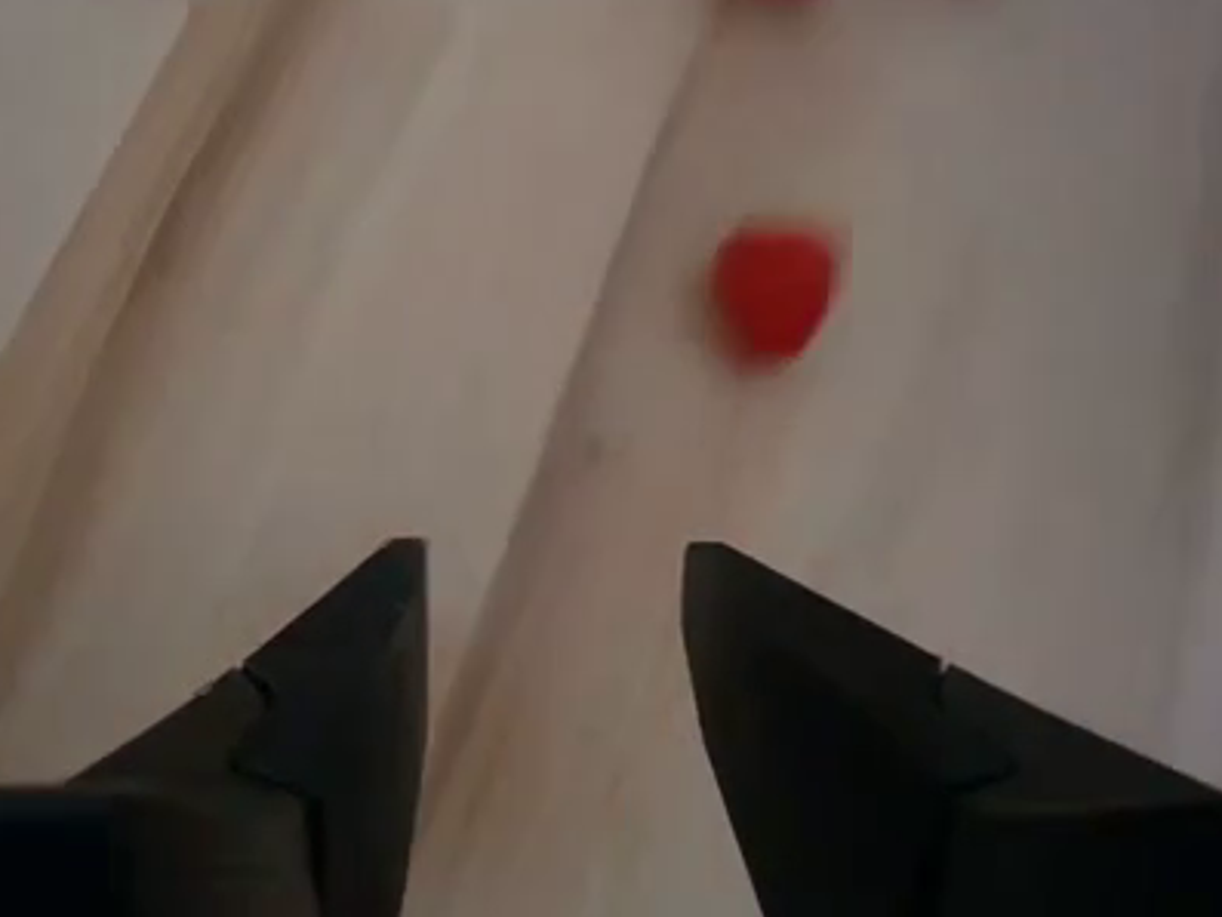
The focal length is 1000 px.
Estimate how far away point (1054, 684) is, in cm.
19.5
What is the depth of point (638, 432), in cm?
18.9
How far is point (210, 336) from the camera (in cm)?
17.6
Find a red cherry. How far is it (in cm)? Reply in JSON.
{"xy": [777, 269], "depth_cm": 18.4}
